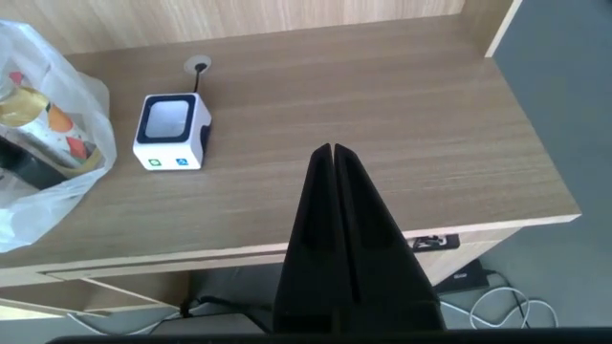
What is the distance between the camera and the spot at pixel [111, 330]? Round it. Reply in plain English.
Roughly 43in.
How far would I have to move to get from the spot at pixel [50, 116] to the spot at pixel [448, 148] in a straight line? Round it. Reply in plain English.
24in
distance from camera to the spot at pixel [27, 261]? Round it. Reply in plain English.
Roughly 18in from the viewpoint.
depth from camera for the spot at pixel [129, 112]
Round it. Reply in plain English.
Depth: 24in.
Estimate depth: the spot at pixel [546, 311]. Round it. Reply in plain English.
About 41in.
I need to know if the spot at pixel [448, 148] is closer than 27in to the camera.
yes
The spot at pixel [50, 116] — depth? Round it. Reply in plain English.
The spot at pixel [50, 116] sits about 18in away.
